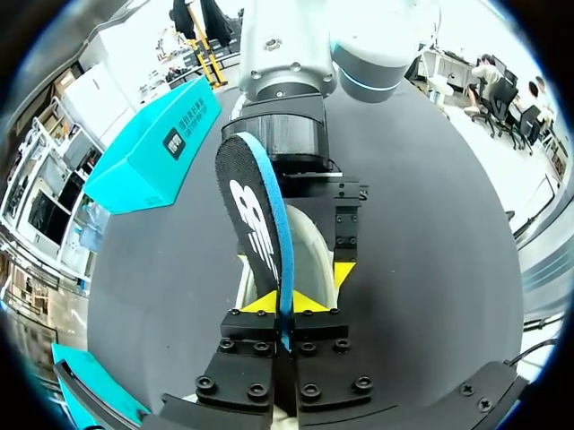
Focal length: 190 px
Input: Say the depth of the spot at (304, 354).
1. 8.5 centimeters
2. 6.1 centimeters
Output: 2.
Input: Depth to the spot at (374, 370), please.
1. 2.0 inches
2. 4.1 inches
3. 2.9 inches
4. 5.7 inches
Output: 4.
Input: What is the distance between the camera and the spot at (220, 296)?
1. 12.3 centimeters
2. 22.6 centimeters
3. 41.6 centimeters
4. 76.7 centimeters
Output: 2.
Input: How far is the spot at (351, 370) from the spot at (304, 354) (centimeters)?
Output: 2.0 centimeters.
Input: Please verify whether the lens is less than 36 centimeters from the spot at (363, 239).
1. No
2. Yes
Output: 2.
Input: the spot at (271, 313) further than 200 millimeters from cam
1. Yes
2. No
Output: 2.
